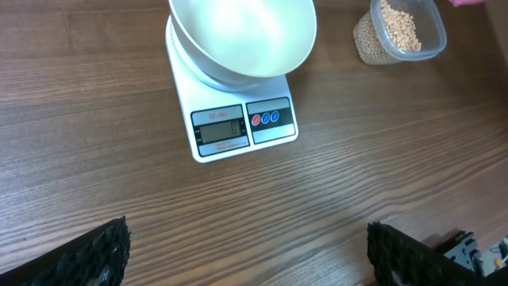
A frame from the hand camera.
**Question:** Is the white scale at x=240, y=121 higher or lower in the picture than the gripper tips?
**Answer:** higher

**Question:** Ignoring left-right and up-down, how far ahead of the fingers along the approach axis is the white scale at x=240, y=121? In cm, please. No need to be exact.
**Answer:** about 24 centimeters

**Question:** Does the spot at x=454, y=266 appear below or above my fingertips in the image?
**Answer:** below

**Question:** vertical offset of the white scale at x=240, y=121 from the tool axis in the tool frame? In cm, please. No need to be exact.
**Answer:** down: 5 centimeters

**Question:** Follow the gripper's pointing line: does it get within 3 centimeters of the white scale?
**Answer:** no

